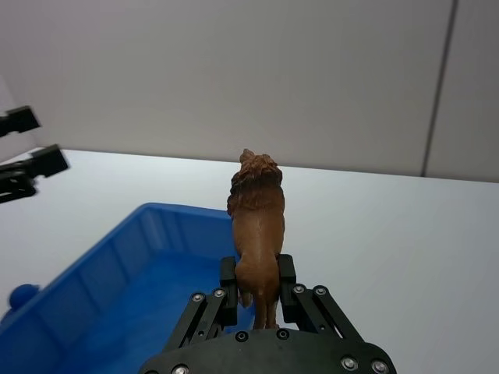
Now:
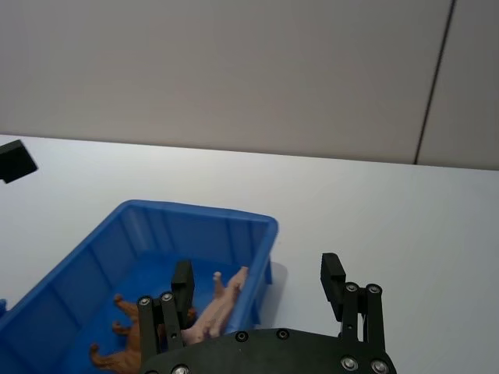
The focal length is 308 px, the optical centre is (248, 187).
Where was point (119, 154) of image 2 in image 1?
[142, 163]
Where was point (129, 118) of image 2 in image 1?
[152, 130]
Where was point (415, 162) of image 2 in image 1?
[423, 174]
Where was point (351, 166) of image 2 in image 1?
[357, 177]
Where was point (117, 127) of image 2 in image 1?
[141, 138]
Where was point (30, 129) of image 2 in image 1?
[64, 140]
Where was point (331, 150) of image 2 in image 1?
[339, 162]
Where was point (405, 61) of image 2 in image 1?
[407, 78]
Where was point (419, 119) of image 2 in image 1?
[423, 133]
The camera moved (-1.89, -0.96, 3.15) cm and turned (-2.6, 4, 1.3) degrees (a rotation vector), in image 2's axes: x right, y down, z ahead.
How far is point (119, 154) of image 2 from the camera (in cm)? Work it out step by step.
In image 1: (142, 163)
Lens distortion: small
With the camera's turn undone = (142, 163) rotated by (2.6, -4, -1.3) degrees = (116, 151)
Parallax in x = 116 - 119 = -3 px, too small to triangulate
Depth: about 60.0 cm
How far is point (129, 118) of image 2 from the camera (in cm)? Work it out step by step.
In image 1: (152, 130)
Lens distortion: small
With the camera's turn undone = (152, 130) rotated by (2.6, -4, -1.3) degrees = (125, 116)
Parallax in x = 125 - 129 = -4 px, too small to triangulate
Depth: about 61.2 cm
